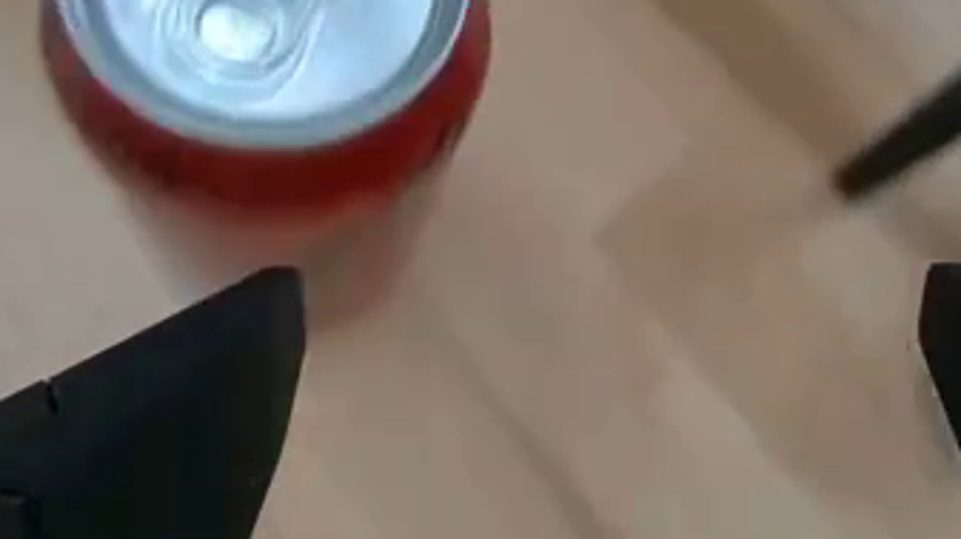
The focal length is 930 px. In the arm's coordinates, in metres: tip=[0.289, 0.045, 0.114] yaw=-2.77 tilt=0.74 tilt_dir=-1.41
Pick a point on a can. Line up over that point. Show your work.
Can: at (269, 32)
Spot straight below the gripper: (483, 400)
Offset right in the picture ≈ -0.046 m
Offset up in the picture ≈ 0.035 m
Picture right, in the arm's axes = (cos(yaw), sin(yaw)) = (cos(-2.77), sin(-2.77)) = (-0.932, -0.363)
Picture up, in the arm's axes = (-sin(yaw), cos(yaw)) = (0.363, -0.932)
Move = offset right × picture right + offset up × picture up = -0.046 × (-0.932, -0.363) + 0.035 × (0.363, -0.932) = (0.056, -0.016) m
New position = tip + move = (0.289, 0.045) + (0.056, -0.016) = (0.345, 0.029) m
Distance to move = √(0.056² + (-0.016)²) = 0.058 m
Already lined up (within 0.02 m)? 0.058 ≥ 0.02, so no
